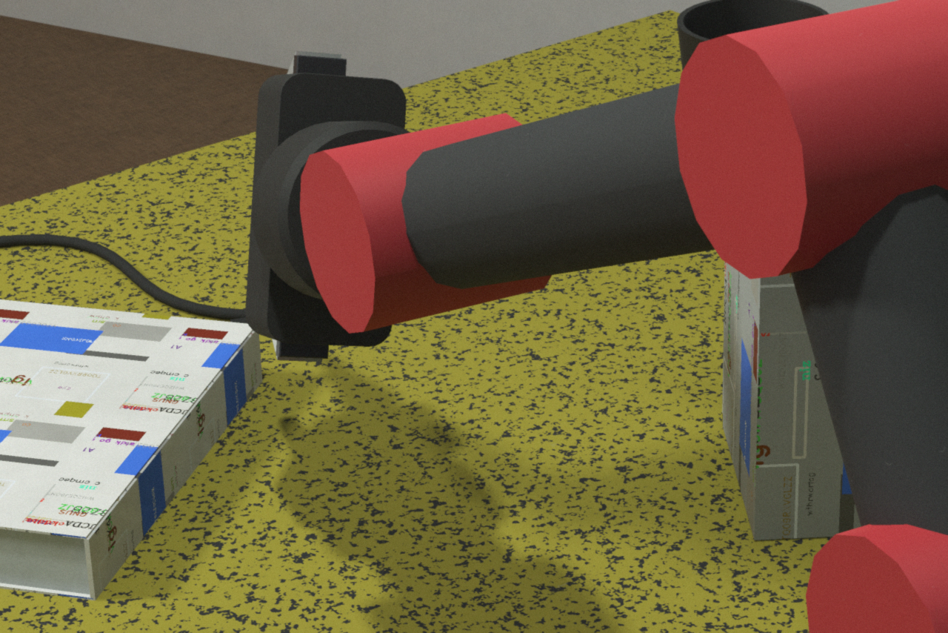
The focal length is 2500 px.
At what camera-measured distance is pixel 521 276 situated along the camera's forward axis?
2.527 feet

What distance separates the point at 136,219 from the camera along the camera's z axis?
1276mm

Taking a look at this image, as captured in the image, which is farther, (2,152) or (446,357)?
(2,152)

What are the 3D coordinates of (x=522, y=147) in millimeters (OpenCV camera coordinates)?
(14, -50, 733)

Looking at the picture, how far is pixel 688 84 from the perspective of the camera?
0.629 m

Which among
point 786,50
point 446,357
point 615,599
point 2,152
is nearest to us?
point 786,50

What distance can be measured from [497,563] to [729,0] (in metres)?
0.402

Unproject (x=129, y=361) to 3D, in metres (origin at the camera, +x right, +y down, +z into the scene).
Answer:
(-0.147, 0.019, 1.067)

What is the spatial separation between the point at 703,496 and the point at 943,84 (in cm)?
42.1

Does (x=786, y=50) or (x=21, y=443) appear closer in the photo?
(x=786, y=50)

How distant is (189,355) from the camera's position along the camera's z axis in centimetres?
107.1

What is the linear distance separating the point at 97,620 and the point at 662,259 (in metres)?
0.388

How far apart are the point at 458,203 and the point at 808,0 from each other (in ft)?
9.416

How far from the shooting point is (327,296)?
0.834 m

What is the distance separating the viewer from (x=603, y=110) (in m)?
0.705

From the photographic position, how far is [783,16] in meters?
1.251

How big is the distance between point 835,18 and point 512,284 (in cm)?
23.0

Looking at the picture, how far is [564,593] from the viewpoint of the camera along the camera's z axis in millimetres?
943

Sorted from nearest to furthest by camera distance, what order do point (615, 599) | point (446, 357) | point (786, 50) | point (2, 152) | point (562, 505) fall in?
point (786, 50) → point (615, 599) → point (562, 505) → point (446, 357) → point (2, 152)

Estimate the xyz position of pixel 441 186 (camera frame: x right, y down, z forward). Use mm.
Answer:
(-10, -40, 771)

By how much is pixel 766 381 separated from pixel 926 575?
1.171 ft

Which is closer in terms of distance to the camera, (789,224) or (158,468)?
(789,224)

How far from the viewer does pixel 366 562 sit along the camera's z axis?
967mm
